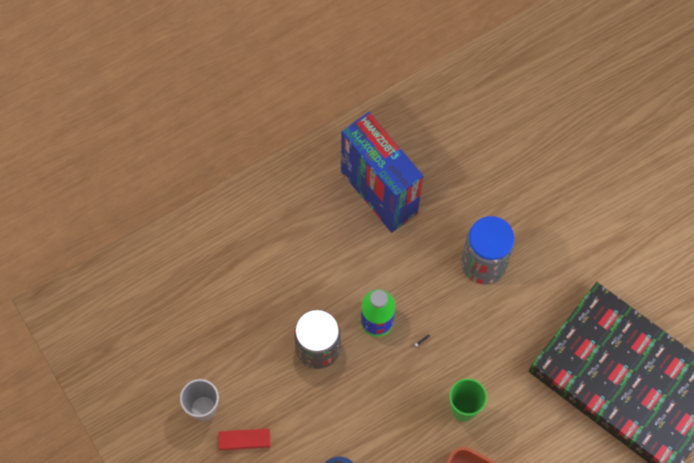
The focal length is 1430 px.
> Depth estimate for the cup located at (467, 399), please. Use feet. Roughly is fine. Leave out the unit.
9
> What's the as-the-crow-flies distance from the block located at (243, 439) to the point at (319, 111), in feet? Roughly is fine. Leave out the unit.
5
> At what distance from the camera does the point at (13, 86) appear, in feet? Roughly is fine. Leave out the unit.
12
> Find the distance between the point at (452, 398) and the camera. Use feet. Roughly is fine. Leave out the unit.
8
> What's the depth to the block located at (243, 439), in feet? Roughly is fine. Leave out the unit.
8
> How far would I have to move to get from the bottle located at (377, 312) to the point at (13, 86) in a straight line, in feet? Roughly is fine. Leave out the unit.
5
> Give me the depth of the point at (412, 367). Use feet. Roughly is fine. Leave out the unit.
9
